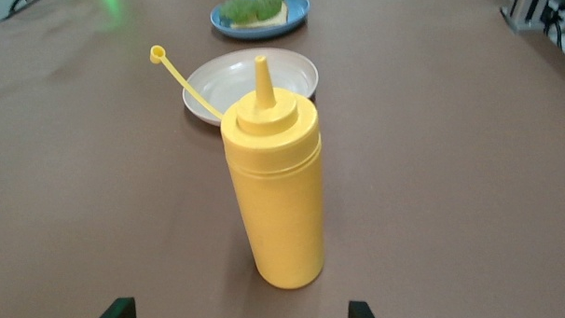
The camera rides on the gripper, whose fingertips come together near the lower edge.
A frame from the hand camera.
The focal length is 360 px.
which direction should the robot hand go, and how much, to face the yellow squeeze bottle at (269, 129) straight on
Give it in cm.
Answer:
1.2 to the right, then 8.1 up
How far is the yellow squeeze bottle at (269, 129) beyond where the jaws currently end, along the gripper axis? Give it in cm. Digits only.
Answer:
5.1
